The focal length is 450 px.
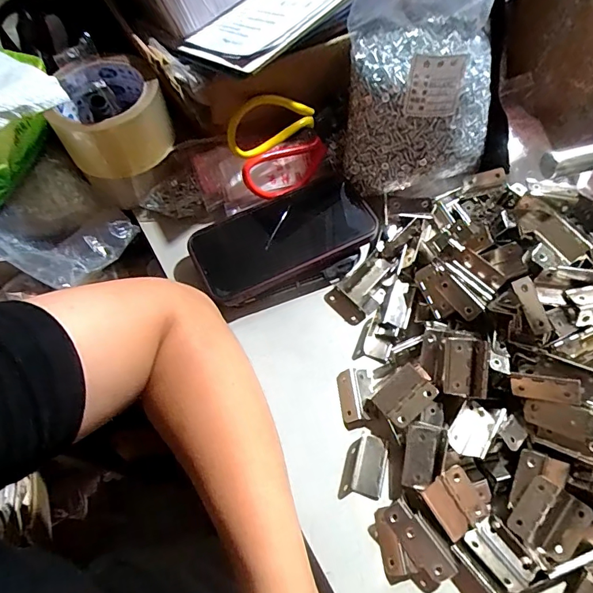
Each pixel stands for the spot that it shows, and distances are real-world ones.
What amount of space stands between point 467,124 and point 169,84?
258 mm

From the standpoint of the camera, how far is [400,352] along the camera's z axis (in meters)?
0.357

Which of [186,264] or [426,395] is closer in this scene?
[426,395]

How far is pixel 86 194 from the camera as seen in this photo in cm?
43.5

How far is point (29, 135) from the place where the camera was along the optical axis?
400mm

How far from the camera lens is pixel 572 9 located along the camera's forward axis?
1.302 ft

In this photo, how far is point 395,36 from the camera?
370 mm

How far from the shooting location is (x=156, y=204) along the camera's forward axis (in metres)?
0.438

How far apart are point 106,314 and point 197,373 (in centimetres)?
6.9

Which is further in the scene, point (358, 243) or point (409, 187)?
point (409, 187)

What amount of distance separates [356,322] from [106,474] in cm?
66.5

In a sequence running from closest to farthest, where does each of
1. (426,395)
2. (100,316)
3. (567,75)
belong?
1. (100,316)
2. (426,395)
3. (567,75)

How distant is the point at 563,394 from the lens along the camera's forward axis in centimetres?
29.5

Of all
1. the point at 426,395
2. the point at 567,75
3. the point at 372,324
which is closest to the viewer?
the point at 426,395

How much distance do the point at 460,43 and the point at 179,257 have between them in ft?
0.988

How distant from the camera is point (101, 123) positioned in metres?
0.352

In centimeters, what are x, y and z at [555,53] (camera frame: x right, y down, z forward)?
(24.4, -22.9, 42.4)

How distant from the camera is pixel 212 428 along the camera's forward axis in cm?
29.1

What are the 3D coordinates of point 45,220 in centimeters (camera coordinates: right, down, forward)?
(-23.5, -7.2, 42.2)

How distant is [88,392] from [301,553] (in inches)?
6.28

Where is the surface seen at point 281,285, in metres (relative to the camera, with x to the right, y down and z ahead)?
(-0.013, -0.009, 0.390)

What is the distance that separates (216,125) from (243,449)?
28.5cm

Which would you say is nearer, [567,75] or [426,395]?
[426,395]
